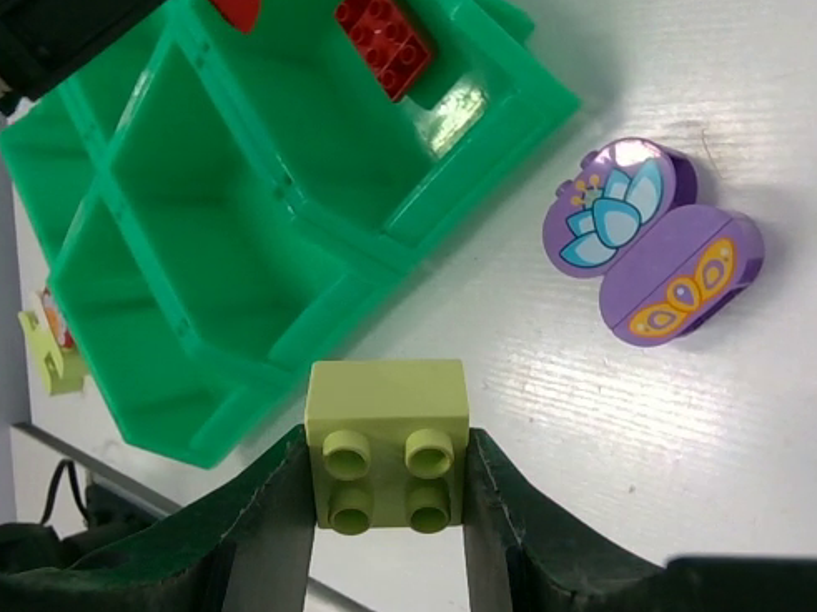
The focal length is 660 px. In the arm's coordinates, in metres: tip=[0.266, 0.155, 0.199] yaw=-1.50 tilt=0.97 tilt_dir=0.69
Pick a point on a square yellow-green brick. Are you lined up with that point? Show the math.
Square yellow-green brick: pixel (388, 423)
Spot straight below the gripper: (673, 357)
Offset right in the image: about 0.015 m (measured parallel to the ground, though from here the point appears left of the landing spot)
Offset up in the image: about 0.009 m (measured parallel to the ground, though from here the point appears below the landing spot)
Image right, in the arm's axes = (cos(yaw), sin(yaw)) = (cos(-1.50), sin(-1.50)) = (0.071, -0.997)
Image up, in the arm's axes = (-sin(yaw), cos(yaw)) = (0.997, 0.071)
Move = offset right * image right + offset up * image up = 0.015 * (0.071, -0.997) + 0.009 * (0.997, 0.071) = (0.010, -0.014) m
Goal = tip + move = (0.266, 0.155) + (0.010, -0.014) = (0.276, 0.141) m
Length of the move = sqrt(0.010^2 + (-0.014)^2) = 0.017 m
Lined up (within 0.02 m)? 0.017 < 0.02, so yes
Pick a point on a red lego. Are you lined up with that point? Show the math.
Red lego: pixel (395, 52)
Spot straight below the gripper: (673, 357)
Offset right in the image: about -0.135 m
Offset up in the image: about 0.147 m
Image right, in the arm's axes = (cos(yaw), sin(yaw)) = (cos(-1.50), sin(-1.50)) = (0.071, -0.997)
Image up, in the arm's axes = (-sin(yaw), cos(yaw)) = (0.997, 0.071)
Move = offset right * image right + offset up * image up = -0.135 * (0.071, -0.997) + 0.147 * (0.997, 0.071) = (0.137, 0.145) m
Goal = tip + move = (0.266, 0.155) + (0.137, 0.145) = (0.403, 0.300) m
Length of the move = sqrt(0.137^2 + 0.145^2) = 0.199 m
Lined up (within 0.02 m)? 0.199 >= 0.02, so no
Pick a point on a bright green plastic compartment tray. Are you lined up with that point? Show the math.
Bright green plastic compartment tray: pixel (228, 190)
Spot straight below the gripper: (673, 357)
Offset right in the image: about -0.302 m
Offset up in the image: about 0.093 m
Image right, in the arm's axes = (cos(yaw), sin(yaw)) = (cos(-1.50), sin(-1.50)) = (0.071, -0.997)
Image up, in the arm's axes = (-sin(yaw), cos(yaw)) = (0.997, 0.071)
Move = offset right * image right + offset up * image up = -0.302 * (0.071, -0.997) + 0.093 * (0.997, 0.071) = (0.071, 0.308) m
Goal = tip + move = (0.266, 0.155) + (0.071, 0.308) = (0.337, 0.463) m
Length of the move = sqrt(0.071^2 + 0.308^2) = 0.316 m
Lined up (within 0.02 m)? 0.316 >= 0.02, so no
